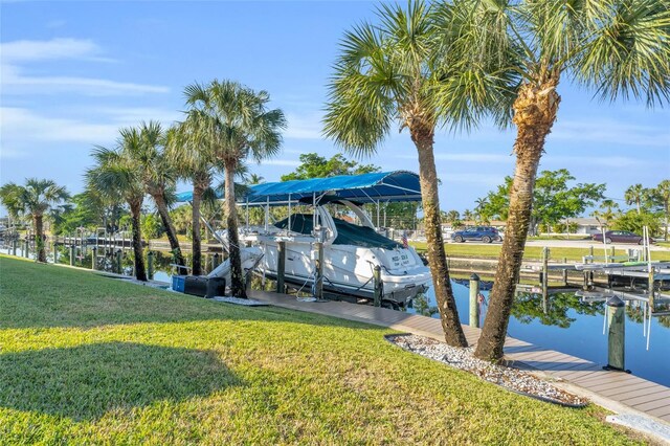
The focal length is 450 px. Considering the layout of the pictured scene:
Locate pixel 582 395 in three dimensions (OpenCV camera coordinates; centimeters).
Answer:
(305, 212, 554)

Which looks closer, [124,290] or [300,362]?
[300,362]

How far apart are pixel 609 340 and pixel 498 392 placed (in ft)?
9.94

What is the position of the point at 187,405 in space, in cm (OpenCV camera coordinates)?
(-116, 144, 355)

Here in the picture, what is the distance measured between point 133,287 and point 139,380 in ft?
23.2

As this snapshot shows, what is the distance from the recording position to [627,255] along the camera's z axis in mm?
23219

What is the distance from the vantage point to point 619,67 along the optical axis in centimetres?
549

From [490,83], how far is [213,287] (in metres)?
9.51

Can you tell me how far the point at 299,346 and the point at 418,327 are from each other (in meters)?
4.44

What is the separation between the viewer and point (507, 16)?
226 inches

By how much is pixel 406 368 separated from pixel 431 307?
37.1ft

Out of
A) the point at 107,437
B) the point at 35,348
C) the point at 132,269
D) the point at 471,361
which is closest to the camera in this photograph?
the point at 107,437

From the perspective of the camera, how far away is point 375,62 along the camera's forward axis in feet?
22.9

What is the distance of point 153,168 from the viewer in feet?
53.6

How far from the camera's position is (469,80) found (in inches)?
233

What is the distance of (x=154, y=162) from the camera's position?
16.4 metres

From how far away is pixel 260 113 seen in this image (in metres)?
12.8

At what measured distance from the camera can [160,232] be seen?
56.4 metres

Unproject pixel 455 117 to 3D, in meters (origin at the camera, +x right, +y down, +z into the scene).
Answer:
(1.65, -1.44, 6.15)

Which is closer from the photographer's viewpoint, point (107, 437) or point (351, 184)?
point (107, 437)

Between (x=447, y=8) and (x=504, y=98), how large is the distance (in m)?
1.78

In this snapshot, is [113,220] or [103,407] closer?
[103,407]

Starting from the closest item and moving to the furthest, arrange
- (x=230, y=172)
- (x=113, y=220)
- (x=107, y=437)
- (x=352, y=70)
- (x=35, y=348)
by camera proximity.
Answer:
(x=107, y=437)
(x=35, y=348)
(x=352, y=70)
(x=230, y=172)
(x=113, y=220)
